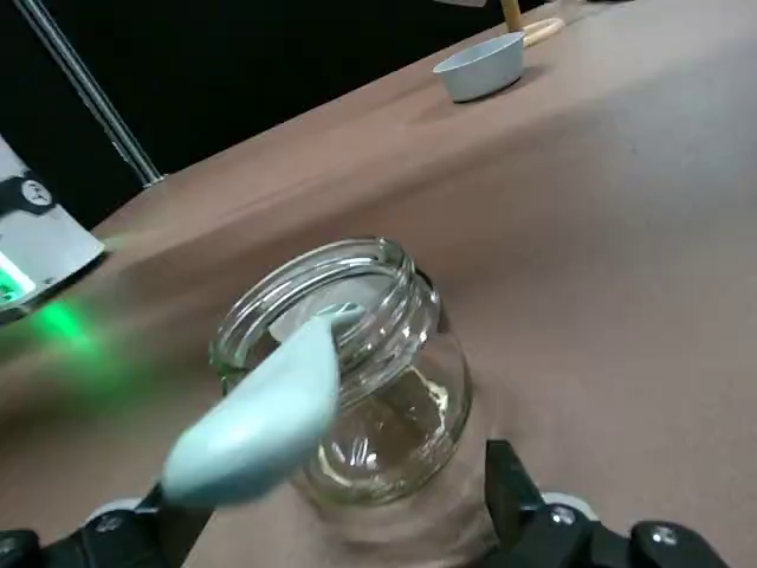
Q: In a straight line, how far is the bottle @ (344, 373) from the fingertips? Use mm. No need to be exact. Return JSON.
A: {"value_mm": 38}
